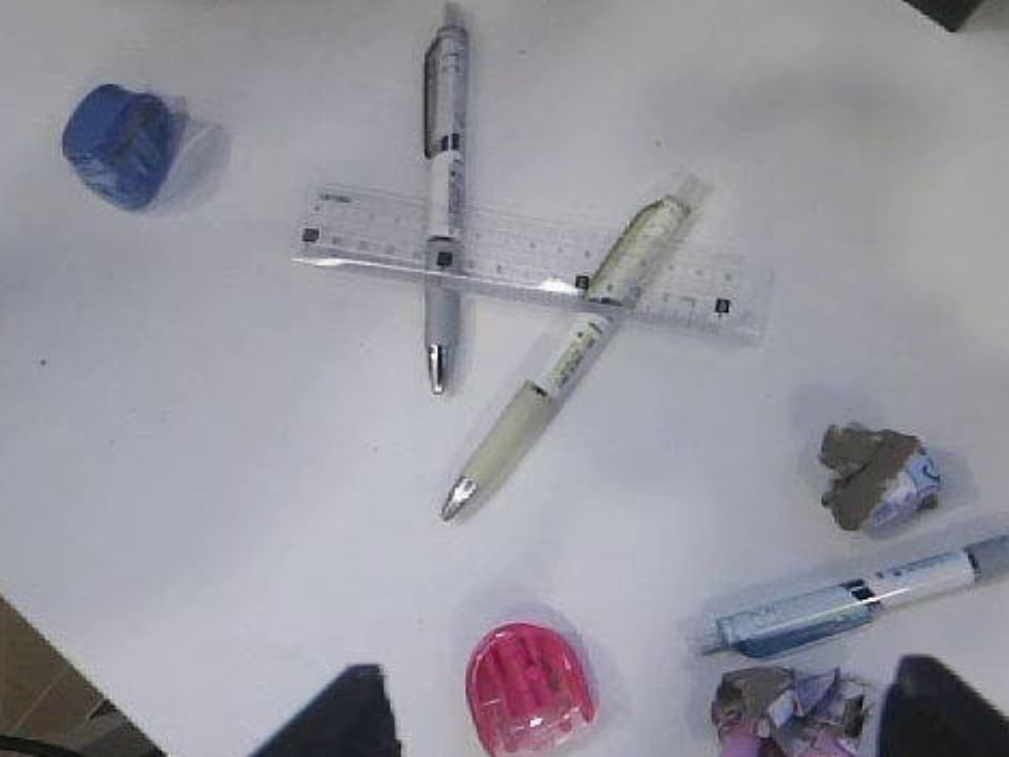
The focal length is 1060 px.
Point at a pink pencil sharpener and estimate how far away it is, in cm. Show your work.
Pixel: (531, 686)
Edges: (511, 624), (546, 749)
Size in the image = √((546 − 511)² + (749 − 624)²) = 130 px
Physical size ≈ 4.1 cm
Depth = focal length × physical size / size in the image = 1060 × 4.1 / 130 = 33.4 cm
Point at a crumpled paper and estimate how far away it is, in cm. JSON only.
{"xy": [792, 732], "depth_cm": 32.2}
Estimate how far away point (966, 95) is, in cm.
38.1
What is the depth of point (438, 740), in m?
0.353
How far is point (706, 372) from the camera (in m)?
0.370
